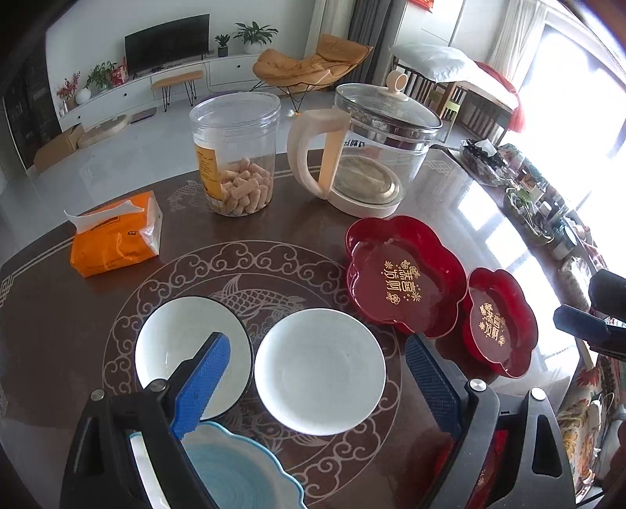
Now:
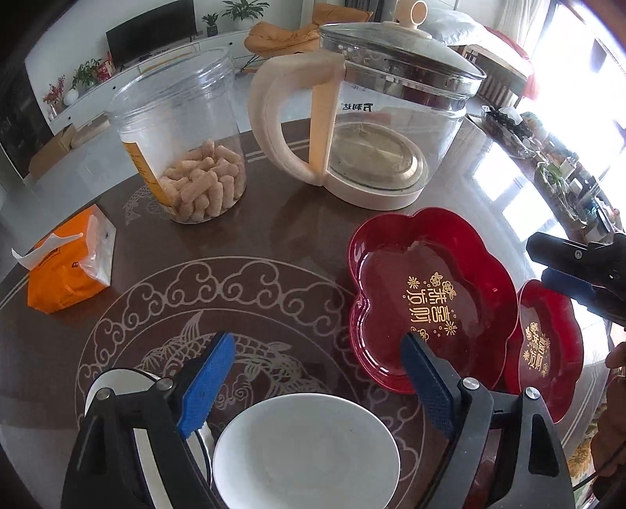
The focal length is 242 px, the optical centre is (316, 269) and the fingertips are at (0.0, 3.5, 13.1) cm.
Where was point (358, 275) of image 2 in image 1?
[351, 257]
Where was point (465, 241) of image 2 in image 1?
[427, 239]
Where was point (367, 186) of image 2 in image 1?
[358, 201]
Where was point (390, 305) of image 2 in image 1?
[372, 278]
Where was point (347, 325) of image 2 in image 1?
[344, 288]
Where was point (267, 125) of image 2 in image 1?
[299, 157]
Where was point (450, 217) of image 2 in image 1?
[416, 223]
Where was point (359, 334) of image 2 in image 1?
[352, 294]
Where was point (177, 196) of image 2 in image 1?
[227, 193]
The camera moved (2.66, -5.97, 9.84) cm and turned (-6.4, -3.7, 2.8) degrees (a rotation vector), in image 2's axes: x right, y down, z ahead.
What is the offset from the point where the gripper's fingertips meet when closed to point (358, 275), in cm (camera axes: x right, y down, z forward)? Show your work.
In image 1: (351, 257)
Lens distortion: small
Corrected for the turn = (351, 257) rotated by (6.4, 3.7, -2.8) degrees = (366, 227)
Disparity in y = 227 − 275 = -48 px
Pixels from centre = 227 − 269 = -42 px
Depth = (focal length × move down − pixels from centre × move ahead) / disparity = (242 × (-5.97) − (-42) × 9.84) / (-48) = (-1444.74 − (-413.28)) / (-48) = -1031.46 / (-48) = 21.5 cm
Right of the camera = (x − centre x) × depth / focal length = (358 − 316) × 21.5 / 242 = 3.7 cm
Down from the camera = (y − centre y) × depth / focal length = (275 − 269) × 21.5 / 242 = 0.5 cm
Offset = (right, down, depth) − fingertips = (3.7, 0.5, 21.5) − (0.0, 3.5, 13.1) = (3.7, -3.0, 8.4) cm
If I closed now, would that point be between the fingertips? no
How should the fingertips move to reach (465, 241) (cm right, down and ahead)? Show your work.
In image 1: (427, 239)
Lens distortion: large, but it has little effect on this depth
Corrected for the turn = (427, 239) rotated by (6.4, 3.7, -2.8) degrees = (447, 203)
Disparity in y = 203 − 241 = -38 px
Pixels from centre = 203 − 269 = -66 px
Depth = (focal length × move down − pixels from centre × move ahead) / disparity = (242 × (-5.97) − (-66) × 9.84) / (-38) = (-1444.74 − (-649.44)) / (-38) = -795.3 / (-38) = 20.9 cm
Right of the camera ≈ 15.0 cm
Down from the camera ≈ -2.8 cm
Offset = (right, down, depth) − fingertips = (15.0, -2.8, 20.9) − (0.0, 3.5, 13.1) = (15.0, -6.3, 7.8) cm
If I closed now, would that point be between the fingertips? no
